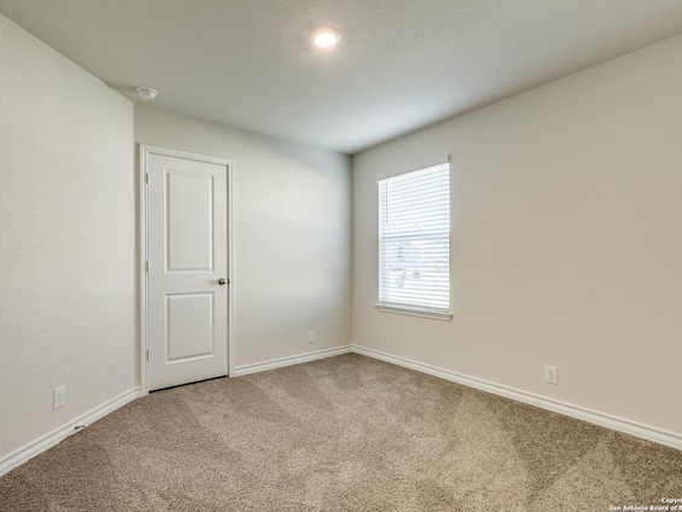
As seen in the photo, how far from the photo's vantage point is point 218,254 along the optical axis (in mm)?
3503

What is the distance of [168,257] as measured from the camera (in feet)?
10.6

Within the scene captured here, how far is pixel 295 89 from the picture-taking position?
2.81 m

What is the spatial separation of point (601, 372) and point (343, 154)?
3311 millimetres

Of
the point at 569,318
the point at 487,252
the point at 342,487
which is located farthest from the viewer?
the point at 487,252

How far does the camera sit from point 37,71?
7.08 ft

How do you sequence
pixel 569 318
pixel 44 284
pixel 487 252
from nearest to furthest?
pixel 44 284, pixel 569 318, pixel 487 252

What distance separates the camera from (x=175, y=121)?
3238 millimetres

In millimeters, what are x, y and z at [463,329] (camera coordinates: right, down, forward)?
(1094, 657, 3354)

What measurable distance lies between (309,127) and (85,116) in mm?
1864

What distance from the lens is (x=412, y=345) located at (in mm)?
3818

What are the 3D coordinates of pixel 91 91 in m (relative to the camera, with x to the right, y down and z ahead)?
(-1.78, -1.17, 2.57)

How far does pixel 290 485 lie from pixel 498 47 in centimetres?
276

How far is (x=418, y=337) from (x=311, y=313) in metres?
1.22

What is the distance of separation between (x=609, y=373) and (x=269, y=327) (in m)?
2.86

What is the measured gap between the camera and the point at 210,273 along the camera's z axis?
3.45m

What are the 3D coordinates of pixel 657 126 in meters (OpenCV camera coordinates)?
(1.93, -0.79, 2.32)

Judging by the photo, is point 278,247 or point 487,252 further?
point 278,247

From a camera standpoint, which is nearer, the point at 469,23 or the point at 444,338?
the point at 469,23

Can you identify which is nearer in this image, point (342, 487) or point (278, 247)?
point (342, 487)

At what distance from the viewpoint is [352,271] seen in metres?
4.59

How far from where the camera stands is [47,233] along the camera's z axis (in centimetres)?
221

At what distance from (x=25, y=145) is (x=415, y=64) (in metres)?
2.45
